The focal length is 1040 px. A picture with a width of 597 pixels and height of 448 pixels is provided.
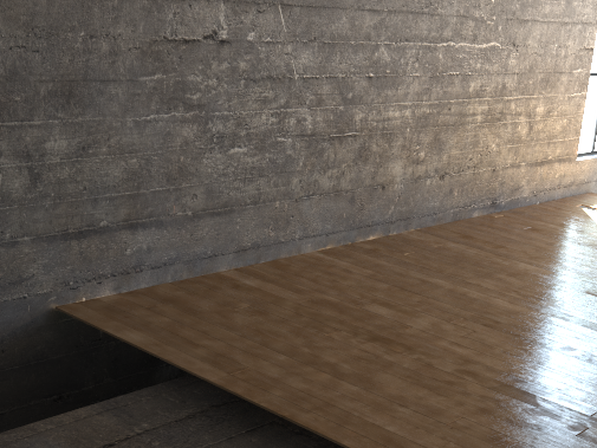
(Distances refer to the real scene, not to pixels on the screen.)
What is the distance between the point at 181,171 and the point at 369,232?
1178mm

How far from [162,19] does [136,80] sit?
0.72 feet

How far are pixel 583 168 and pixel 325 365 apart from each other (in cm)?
336

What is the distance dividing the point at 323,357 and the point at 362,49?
1540 mm

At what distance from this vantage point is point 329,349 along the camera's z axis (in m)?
3.25

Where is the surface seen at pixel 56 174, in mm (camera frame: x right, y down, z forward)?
(-745, -154, 3274)

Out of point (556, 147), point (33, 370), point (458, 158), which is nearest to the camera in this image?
point (33, 370)

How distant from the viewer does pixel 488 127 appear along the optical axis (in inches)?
201

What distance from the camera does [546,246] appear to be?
476cm

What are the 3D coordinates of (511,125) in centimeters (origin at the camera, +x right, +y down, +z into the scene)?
(109, -50, 526)

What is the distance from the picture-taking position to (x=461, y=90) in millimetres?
4838

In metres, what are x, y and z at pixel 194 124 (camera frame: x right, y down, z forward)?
(-0.36, -0.35, 3.65)

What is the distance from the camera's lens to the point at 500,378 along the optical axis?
314cm

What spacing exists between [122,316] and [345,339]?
71 cm

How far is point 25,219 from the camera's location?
3234 millimetres

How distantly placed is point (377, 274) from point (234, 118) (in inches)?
33.2

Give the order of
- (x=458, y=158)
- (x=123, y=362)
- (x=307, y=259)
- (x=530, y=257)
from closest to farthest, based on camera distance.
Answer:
(x=123, y=362) → (x=307, y=259) → (x=530, y=257) → (x=458, y=158)

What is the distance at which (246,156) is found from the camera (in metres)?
3.88

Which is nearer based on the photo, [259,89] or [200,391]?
[200,391]

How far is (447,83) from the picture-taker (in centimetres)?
474

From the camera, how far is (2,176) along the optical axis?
314cm

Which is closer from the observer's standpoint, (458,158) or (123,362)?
(123,362)

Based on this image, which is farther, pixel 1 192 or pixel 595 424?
pixel 1 192
